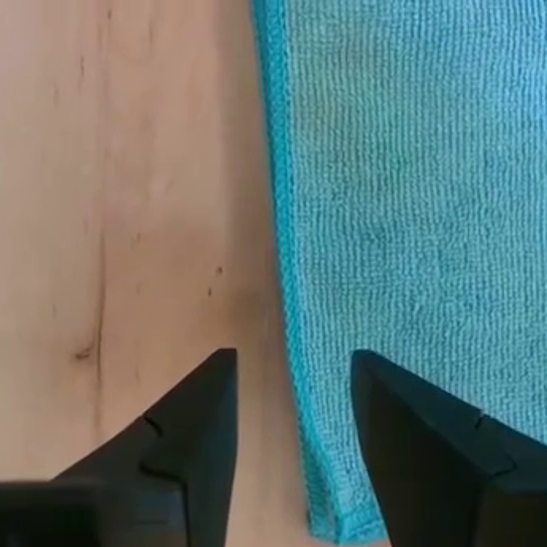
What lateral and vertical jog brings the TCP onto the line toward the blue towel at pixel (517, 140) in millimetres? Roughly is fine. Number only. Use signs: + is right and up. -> 63, 43
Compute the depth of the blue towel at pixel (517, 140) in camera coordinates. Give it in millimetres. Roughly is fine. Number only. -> 147
